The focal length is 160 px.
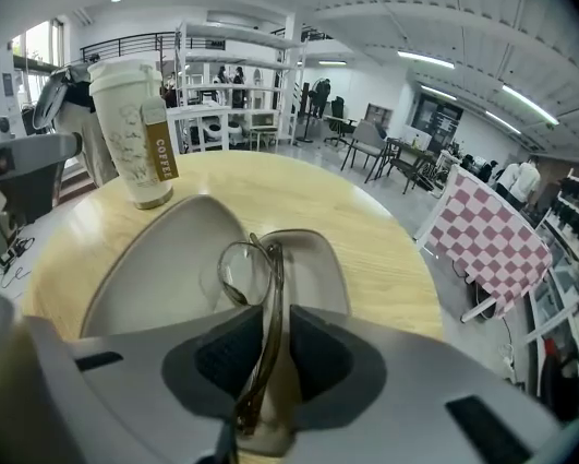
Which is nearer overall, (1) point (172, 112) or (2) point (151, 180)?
(2) point (151, 180)

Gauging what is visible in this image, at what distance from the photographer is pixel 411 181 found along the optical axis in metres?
2.715

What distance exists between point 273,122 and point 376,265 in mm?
2528

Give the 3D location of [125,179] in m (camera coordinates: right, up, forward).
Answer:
(-0.208, 0.066, 0.148)

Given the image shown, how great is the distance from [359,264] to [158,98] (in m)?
0.294

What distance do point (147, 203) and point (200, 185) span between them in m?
0.095

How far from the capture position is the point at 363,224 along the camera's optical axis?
248 millimetres

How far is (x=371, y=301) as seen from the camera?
15.4cm

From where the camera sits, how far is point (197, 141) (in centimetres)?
201.8

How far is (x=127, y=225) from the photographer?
0.541 feet

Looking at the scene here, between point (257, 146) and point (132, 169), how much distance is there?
244.9 centimetres

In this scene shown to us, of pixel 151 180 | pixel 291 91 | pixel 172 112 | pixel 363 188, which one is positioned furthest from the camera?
pixel 291 91

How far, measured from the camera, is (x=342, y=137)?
12.087 ft

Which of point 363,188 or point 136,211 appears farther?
point 363,188

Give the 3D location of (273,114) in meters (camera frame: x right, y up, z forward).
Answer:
(-0.207, 1.661, 2.005)

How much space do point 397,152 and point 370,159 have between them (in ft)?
2.429

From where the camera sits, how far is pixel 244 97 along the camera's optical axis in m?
4.333

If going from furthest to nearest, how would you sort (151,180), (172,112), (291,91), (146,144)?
(291,91) → (172,112) → (151,180) → (146,144)

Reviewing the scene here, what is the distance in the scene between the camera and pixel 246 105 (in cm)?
453.6

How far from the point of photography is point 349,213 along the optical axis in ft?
0.867

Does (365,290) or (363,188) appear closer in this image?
(365,290)

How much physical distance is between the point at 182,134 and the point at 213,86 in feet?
2.777

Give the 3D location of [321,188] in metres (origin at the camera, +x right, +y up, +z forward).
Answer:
(0.062, 0.084, 0.311)
